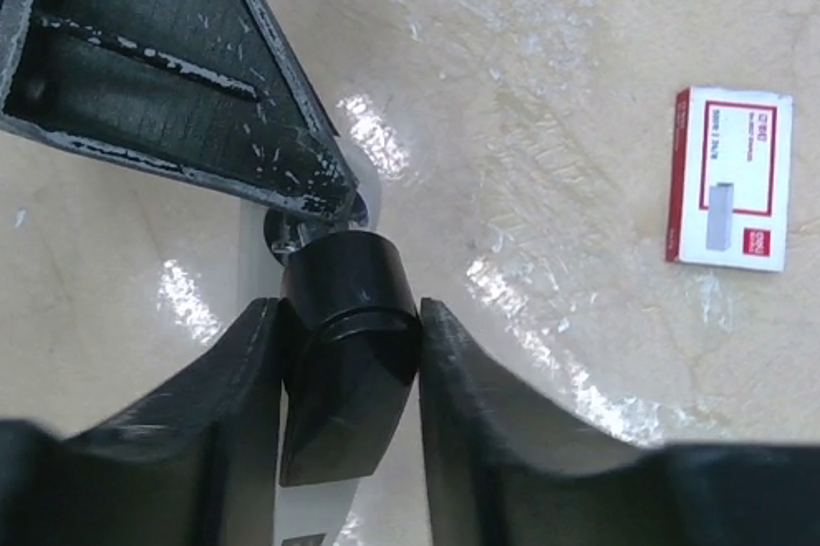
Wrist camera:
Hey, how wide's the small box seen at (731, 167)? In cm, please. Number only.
4.2
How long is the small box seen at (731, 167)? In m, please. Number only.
0.067
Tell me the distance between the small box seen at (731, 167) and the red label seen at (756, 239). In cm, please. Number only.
2.8
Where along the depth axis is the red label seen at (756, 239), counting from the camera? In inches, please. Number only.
9.5
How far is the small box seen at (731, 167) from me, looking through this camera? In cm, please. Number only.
24.4
